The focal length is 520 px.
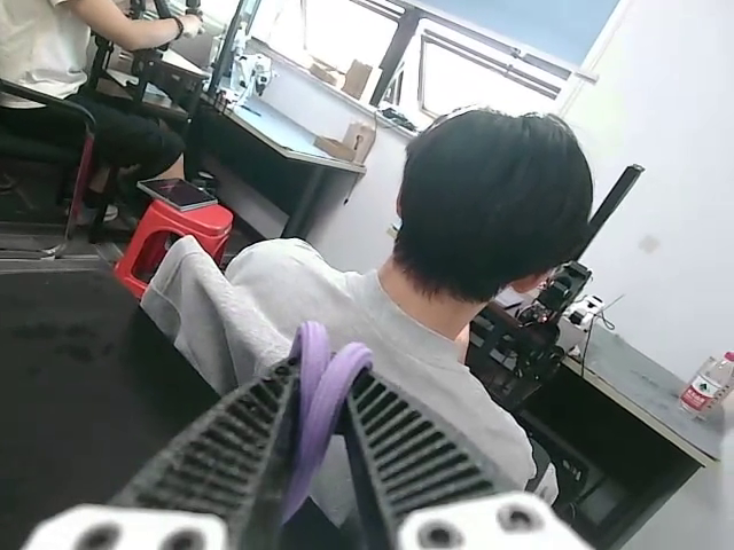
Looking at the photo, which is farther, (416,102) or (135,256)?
(416,102)

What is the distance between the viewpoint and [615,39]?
6.674 ft

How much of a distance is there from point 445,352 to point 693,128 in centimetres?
182.4

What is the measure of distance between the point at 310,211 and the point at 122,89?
111.3 cm

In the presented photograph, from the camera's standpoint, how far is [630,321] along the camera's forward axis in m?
2.031

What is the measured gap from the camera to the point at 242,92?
8.645ft

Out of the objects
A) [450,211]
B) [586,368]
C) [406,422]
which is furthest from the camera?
[586,368]

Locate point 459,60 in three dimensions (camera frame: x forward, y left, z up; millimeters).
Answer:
(2443, -465, 984)

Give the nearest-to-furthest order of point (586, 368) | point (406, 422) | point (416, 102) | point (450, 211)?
1. point (406, 422)
2. point (450, 211)
3. point (586, 368)
4. point (416, 102)

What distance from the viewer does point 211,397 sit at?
613 mm

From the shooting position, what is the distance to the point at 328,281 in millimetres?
603

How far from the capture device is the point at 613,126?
6.727ft

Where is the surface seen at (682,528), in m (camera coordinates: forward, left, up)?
(1.673, -1.044, -0.837)

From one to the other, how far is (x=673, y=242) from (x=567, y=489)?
38.59 inches

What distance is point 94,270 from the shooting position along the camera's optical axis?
0.718 metres

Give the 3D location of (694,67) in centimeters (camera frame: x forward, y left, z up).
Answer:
(188.4, -121.2, 73.7)

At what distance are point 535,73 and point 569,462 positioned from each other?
1574 millimetres

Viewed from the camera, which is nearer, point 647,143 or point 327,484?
point 327,484

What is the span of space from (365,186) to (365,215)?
0.155m

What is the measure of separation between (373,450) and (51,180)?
9.000ft

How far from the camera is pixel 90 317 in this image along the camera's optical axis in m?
0.634

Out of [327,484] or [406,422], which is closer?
[406,422]

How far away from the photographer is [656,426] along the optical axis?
1.474 metres
